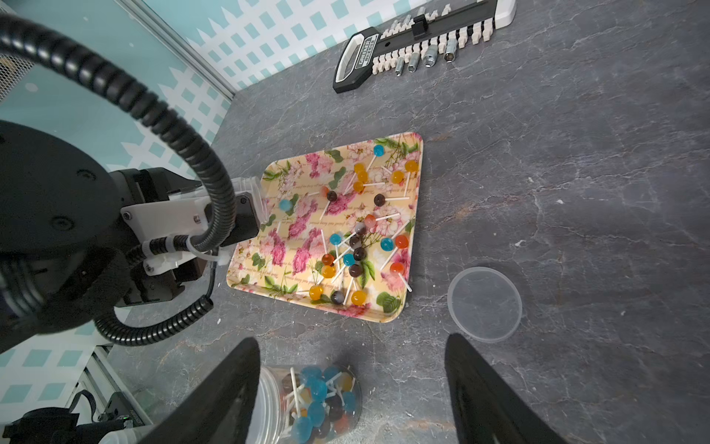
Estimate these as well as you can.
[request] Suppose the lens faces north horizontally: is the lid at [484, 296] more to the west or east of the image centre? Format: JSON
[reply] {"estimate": "east"}
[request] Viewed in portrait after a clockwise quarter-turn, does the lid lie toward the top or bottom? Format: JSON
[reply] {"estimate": "bottom"}
